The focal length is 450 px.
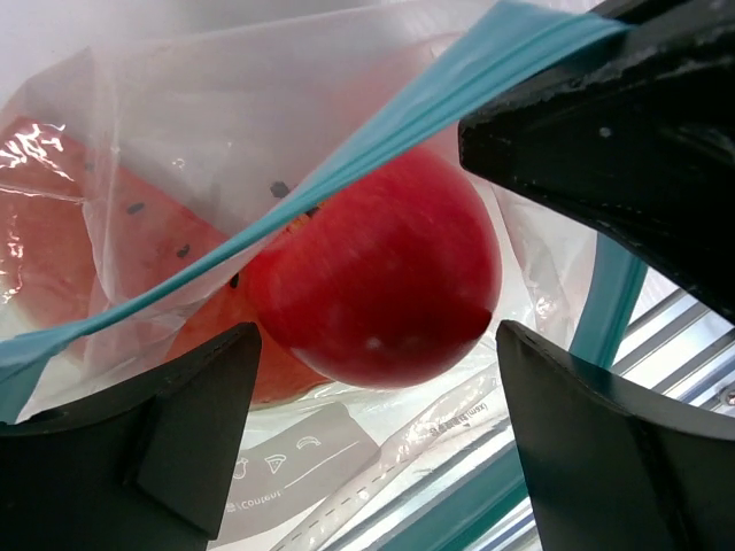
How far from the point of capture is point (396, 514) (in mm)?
242

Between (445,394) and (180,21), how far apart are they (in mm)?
193

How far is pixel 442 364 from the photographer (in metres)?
0.13

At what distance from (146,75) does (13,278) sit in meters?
0.09

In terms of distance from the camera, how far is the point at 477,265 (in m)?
0.12

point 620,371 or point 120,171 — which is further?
point 620,371

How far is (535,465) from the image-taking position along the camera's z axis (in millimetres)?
113

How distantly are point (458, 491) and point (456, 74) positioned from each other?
0.23 metres

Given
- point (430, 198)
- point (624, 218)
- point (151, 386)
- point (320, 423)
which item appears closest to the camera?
point (624, 218)

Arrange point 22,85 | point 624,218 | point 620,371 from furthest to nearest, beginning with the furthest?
point 620,371 > point 22,85 > point 624,218

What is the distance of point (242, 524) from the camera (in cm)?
22.6

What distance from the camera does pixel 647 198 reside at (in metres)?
0.06

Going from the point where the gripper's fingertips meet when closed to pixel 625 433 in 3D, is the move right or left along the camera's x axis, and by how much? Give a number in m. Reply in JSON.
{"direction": "right", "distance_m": 0.040}

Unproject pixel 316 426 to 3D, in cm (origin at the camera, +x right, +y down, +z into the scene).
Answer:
(-2.7, 7.2, 21.5)

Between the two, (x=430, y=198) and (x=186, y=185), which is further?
(x=186, y=185)

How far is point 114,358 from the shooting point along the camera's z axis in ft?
0.55

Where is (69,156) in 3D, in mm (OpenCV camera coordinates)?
(-108, -42, 157)

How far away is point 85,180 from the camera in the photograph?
16.1 cm

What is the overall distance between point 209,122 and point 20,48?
0.06m

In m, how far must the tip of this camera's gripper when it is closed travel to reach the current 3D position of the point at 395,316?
0.03

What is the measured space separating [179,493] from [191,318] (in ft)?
0.25

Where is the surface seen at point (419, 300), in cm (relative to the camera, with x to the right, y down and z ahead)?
(1.2, 0.6, 11.6)

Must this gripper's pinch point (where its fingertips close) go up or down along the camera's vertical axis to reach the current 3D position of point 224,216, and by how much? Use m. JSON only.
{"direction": "up", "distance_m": 0.043}

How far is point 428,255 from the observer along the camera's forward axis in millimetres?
113

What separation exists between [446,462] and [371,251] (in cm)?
16.7

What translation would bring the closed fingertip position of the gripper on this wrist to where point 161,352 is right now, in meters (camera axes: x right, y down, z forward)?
(-0.079, 0.009, 0.014)

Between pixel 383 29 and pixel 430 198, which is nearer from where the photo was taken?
pixel 430 198
